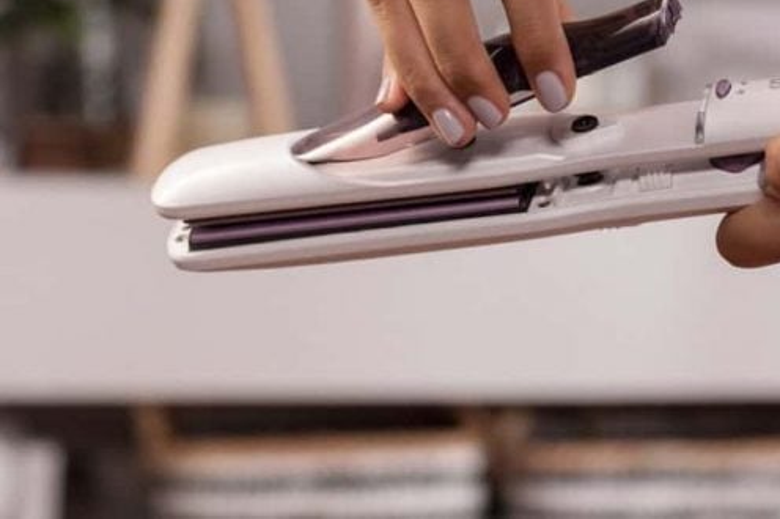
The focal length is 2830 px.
> Not the pixel distance, the real one: how far is the white hair straightener located at (585, 158) from the straightener heating plate located at (357, 217)?
A. 31 centimeters
B. 61 centimeters
C. 15 centimeters
D. 8 centimeters
D.
> How much length does the straightener heating plate located at (357, 217) have?
A. 11 centimeters
B. 17 centimeters
C. 5 centimeters
D. 8 centimeters
A.
> What's the z-distance of the straightener heating plate located at (357, 217) from the camera?
A. 142 centimeters
B. 93 centimeters
B.
